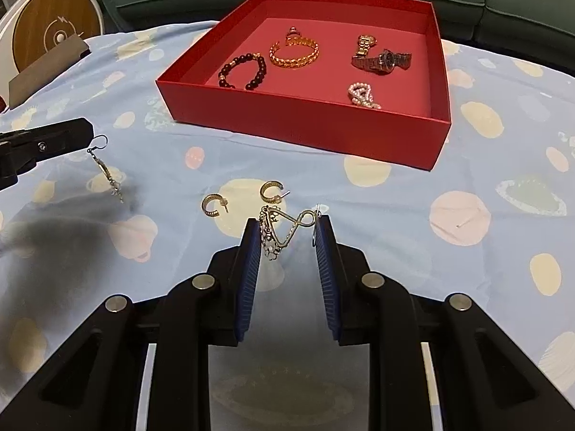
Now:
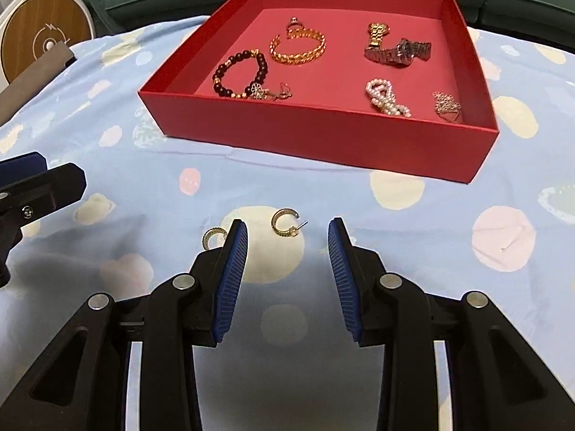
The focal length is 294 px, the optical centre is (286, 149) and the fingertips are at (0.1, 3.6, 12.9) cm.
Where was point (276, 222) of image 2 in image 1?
[264, 191]
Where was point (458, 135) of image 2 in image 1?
[419, 125]
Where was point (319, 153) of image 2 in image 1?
[305, 139]
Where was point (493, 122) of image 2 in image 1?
[448, 116]
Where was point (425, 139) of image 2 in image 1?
[393, 130]
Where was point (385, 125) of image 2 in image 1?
[359, 117]
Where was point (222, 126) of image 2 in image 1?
[225, 114]
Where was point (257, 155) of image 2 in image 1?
[253, 139]
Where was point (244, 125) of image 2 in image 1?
[244, 113]
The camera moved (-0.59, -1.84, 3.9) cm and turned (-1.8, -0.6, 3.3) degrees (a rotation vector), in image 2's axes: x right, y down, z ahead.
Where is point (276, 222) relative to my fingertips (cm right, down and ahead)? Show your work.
Match in image 1: (264, 191)
Lens distortion: small
Corrected for the turn = (264, 191) rotated by (1.8, 0.6, -3.3) degrees = (269, 183)
Disparity in y = 183 - 222 = -39 px
Pixels from centre = 183 - 149 = 34 px
Depth = (focal length × move down - pixels from centre × move ahead) / disparity = (294 × (-1.84) - 34 × 3.9) / (-39) = (-540.96 - 132.6) / (-39) = -673.56 / (-39) = 17.3 cm
Right of the camera = (x - centre x) × depth / focal length = (276 - 286) × 17.3 / 294 = -0.6 cm
Down from the camera = (y - centre y) × depth / focal length = (222 - 149) × 17.3 / 294 = 4.3 cm
Offset = (right, down, depth) - fingertips = (-0.6, 4.3, 17.3) - (0.1, 3.6, 12.9) = (-0.7, 0.7, 4.4) cm
Would the fingertips close on that exact spot? no
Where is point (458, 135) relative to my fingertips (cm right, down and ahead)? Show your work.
Match in image 1: (419, 125)
Lens distortion: too large to triangulate
Depth ≈ 13.4 cm
Right of the camera ≈ 9.0 cm
Down from the camera ≈ -0.7 cm
Offset = (right, down, depth) - fingertips = (9.0, -0.7, 13.4) - (0.1, 3.6, 12.9) = (8.9, -4.3, 0.5) cm
Would the fingertips close on that exact spot? no
